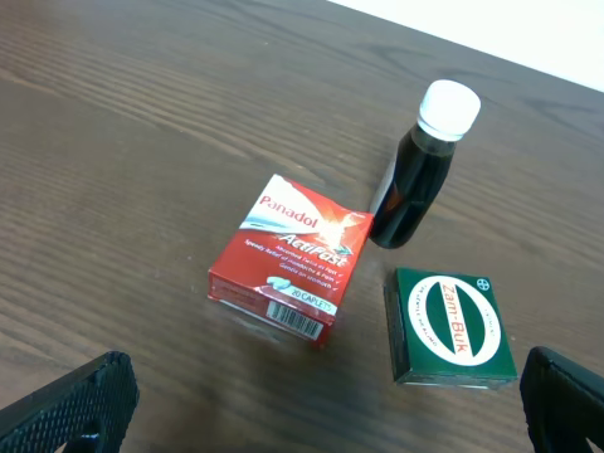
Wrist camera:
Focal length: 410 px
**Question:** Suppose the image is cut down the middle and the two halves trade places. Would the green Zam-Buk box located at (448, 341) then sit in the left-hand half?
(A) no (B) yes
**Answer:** B

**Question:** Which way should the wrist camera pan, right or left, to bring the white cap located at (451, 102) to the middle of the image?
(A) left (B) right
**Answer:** B

